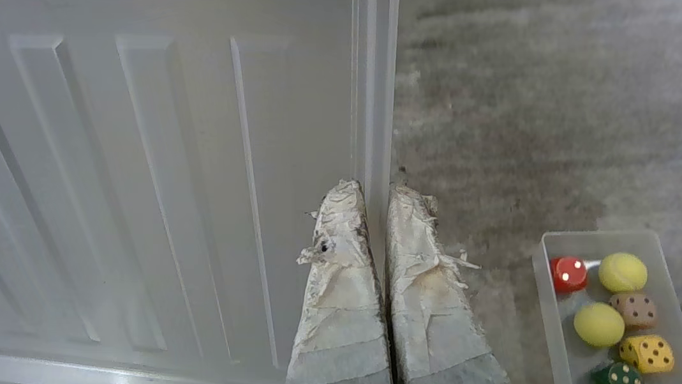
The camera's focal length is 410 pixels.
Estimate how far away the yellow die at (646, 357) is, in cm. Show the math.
Real size ≈ 5.3 cm
Edges: (645, 335), (648, 373)
Apparent size = √((648 - 645)² + (373 - 335)²) = 38 px
Distance from the camera = focal length × real size / apparent size = 410 × 5.3 / 38 = 57.2 cm
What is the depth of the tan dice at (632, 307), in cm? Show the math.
Real size ≈ 5.5 cm
Edges: (631, 292), (635, 329)
Apparent size = √((635 - 631)² + (329 - 292)²) = 37 px
Distance from the camera = focal length × real size / apparent size = 410 × 5.5 / 37 = 60.9 cm
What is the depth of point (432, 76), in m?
0.89
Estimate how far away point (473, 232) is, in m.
0.74
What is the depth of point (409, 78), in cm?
89.8
